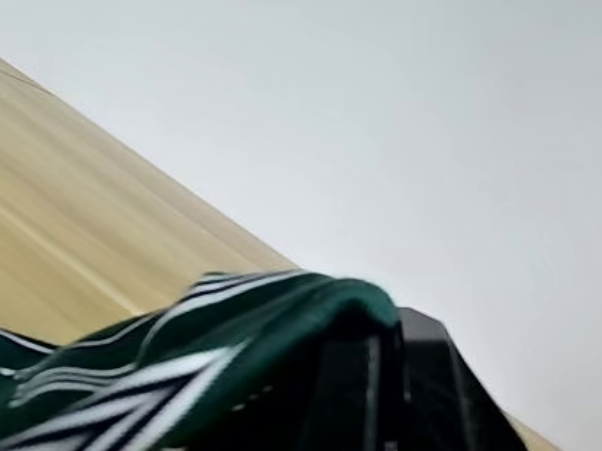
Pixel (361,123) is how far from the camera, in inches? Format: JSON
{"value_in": 24.2}
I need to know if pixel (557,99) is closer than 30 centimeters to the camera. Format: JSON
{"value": false}
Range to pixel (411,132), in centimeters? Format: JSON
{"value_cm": 59.8}
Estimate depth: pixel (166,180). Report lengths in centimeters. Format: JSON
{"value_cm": 68.5}
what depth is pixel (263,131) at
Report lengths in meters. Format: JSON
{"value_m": 0.650}
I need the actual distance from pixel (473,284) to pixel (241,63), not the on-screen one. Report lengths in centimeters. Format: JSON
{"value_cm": 43.9}
